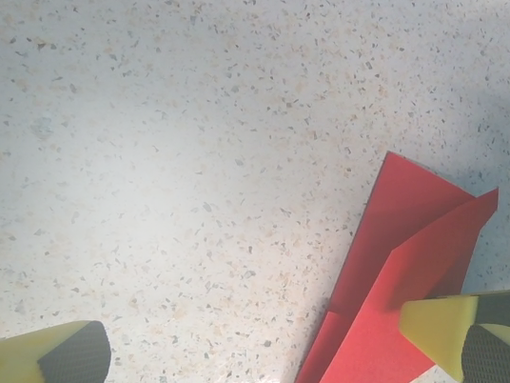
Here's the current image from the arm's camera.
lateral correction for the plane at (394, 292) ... Right.
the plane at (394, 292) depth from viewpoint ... 197 mm.
